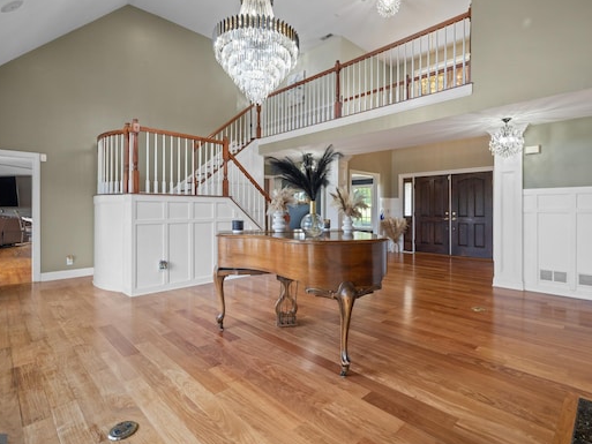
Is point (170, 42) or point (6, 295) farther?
point (170, 42)

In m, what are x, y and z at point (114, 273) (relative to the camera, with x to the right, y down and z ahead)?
(-2.64, 0.75, 4.73)

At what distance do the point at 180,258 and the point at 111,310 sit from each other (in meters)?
1.27

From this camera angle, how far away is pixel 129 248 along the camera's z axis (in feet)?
14.6

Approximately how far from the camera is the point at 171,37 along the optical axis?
6967 millimetres

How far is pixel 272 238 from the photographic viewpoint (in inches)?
104

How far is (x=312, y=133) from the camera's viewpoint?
241 inches

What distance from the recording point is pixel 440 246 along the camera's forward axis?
822cm

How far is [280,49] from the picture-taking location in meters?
3.44

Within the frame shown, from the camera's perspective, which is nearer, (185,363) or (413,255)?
(185,363)

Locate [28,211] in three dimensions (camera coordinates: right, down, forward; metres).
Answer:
(-8.53, -0.34, 10.28)

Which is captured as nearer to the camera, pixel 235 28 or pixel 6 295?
pixel 235 28

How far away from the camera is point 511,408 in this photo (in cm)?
191

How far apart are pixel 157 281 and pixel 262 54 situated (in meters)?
3.37

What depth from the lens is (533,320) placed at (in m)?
3.47

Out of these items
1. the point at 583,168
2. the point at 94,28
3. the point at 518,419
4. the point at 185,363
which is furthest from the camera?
the point at 94,28

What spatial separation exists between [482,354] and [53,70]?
729 centimetres

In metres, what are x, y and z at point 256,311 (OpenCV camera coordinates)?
(-0.45, 1.03, 3.73)

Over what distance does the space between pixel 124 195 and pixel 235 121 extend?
3.62 meters

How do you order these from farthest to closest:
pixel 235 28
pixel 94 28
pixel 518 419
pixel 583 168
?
pixel 94 28 → pixel 583 168 → pixel 235 28 → pixel 518 419

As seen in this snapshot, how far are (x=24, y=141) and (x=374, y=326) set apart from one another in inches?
237

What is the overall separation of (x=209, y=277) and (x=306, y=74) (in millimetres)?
6038

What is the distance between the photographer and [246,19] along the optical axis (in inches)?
129
